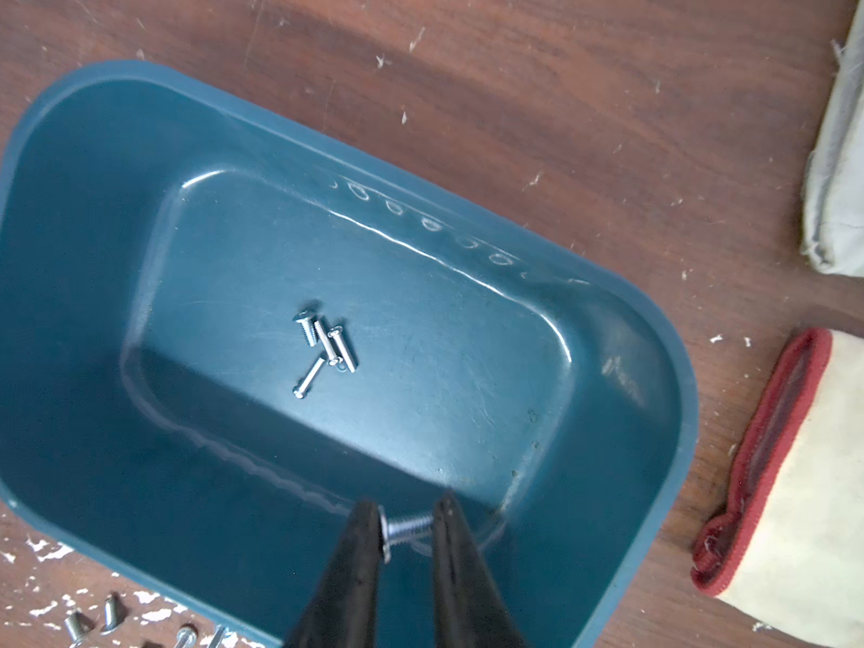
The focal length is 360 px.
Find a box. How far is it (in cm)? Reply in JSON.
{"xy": [48, 282], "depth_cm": 14.3}
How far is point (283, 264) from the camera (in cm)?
18.3
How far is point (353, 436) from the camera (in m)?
0.192
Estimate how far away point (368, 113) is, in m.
0.174
